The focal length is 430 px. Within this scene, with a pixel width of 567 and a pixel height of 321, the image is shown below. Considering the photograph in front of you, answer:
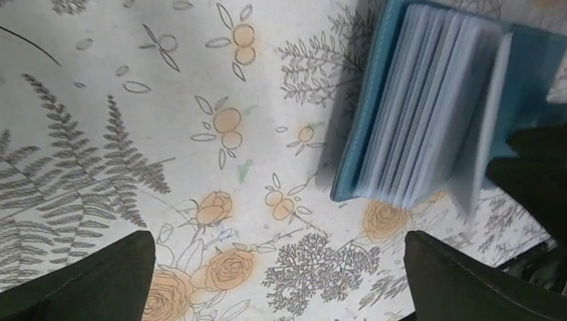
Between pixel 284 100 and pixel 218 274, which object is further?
pixel 218 274

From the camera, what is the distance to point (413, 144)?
20.8 centimetres

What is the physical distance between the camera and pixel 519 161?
0.232m

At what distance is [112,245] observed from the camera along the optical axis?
12.4 centimetres

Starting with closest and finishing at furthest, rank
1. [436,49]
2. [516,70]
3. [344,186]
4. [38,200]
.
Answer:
[38,200], [436,49], [344,186], [516,70]

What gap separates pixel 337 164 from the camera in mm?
232

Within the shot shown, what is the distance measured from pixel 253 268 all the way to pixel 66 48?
141 millimetres

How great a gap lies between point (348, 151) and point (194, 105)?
0.079 metres

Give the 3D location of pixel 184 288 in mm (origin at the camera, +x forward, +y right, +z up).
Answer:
(217, -51, -65)

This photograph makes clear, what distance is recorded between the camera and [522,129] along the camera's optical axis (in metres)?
0.265

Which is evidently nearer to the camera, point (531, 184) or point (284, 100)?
point (284, 100)

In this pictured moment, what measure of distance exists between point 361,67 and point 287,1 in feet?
0.172

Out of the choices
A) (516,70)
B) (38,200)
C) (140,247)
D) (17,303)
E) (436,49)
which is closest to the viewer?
(17,303)

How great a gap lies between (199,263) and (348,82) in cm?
11.7

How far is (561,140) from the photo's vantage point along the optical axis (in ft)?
0.820

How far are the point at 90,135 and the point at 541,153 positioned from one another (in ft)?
0.813

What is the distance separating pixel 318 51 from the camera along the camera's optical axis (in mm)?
200

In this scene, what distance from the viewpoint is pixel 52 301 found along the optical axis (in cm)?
8.3

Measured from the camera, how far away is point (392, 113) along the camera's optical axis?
0.206 metres

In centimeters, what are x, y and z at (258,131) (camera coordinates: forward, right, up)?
(20.2, -1.2, 1.3)

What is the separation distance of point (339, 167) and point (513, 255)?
243 mm

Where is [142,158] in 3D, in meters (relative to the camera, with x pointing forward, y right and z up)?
(0.181, -0.059, 0.001)

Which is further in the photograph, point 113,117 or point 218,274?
point 218,274
